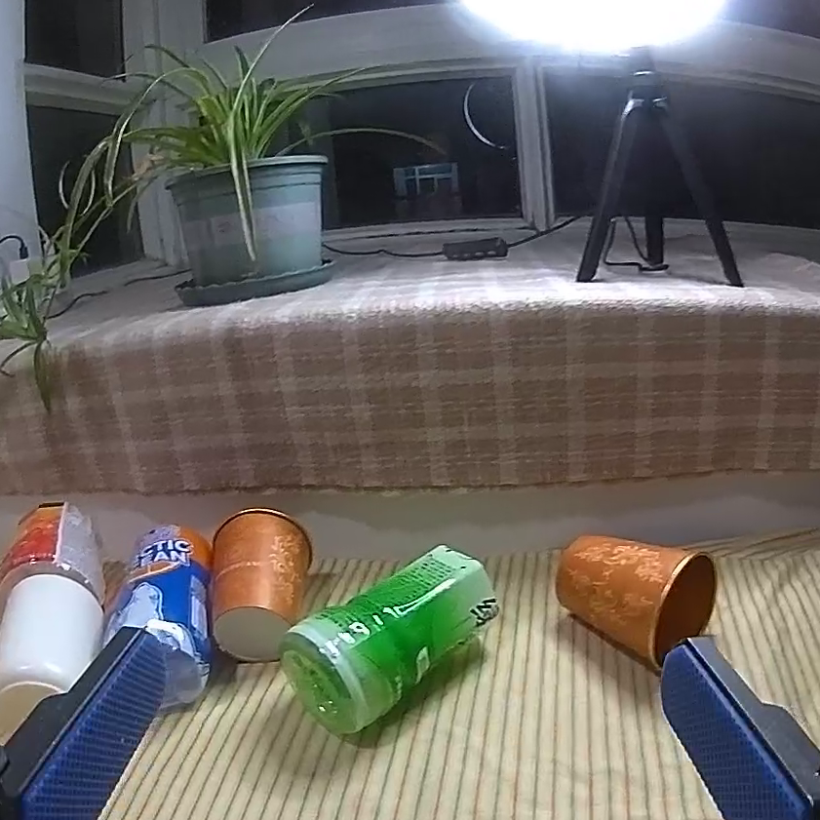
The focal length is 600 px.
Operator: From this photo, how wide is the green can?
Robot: 61 mm
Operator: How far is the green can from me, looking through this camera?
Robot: 302 mm
